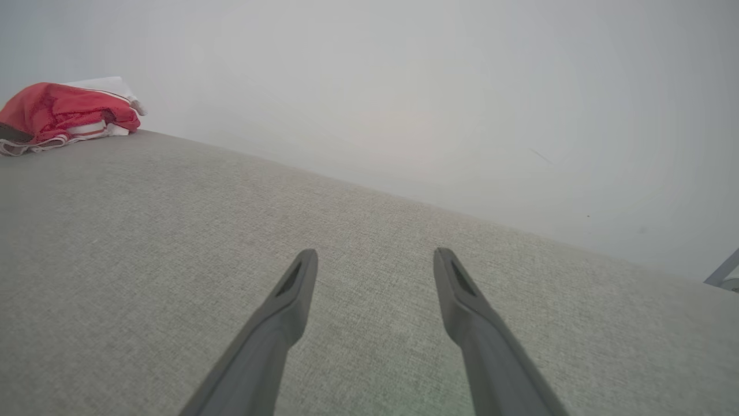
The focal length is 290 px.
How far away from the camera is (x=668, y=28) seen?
9.87 inches

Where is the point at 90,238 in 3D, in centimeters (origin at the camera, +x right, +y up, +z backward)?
(-21.0, -2.4, -21.0)

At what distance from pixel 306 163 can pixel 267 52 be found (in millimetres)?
188

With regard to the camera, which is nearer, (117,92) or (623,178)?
(623,178)

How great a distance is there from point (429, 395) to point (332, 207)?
16.6cm

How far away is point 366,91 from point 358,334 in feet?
1.139

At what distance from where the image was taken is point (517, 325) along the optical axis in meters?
0.167

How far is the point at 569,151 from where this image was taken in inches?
13.50

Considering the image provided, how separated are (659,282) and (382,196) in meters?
0.234

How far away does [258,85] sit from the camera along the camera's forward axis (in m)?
0.485

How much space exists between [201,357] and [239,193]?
0.522 feet

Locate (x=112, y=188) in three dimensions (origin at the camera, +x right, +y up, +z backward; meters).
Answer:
(-0.247, 0.018, -0.270)

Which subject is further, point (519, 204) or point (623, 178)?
point (519, 204)

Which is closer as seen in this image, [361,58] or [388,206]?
[388,206]

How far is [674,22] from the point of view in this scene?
9.71 inches

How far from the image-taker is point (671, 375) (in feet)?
0.478

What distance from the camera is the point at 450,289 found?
87mm

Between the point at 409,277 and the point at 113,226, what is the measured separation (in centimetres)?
23.3

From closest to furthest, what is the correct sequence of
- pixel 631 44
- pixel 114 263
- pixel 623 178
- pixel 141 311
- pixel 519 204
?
1. pixel 141 311
2. pixel 114 263
3. pixel 631 44
4. pixel 623 178
5. pixel 519 204

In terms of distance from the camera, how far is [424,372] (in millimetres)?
141

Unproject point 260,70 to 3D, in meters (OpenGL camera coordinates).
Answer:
(-0.175, 0.224, -0.466)

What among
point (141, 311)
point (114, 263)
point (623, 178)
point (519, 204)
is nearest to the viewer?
point (141, 311)

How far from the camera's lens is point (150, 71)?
1.922 feet
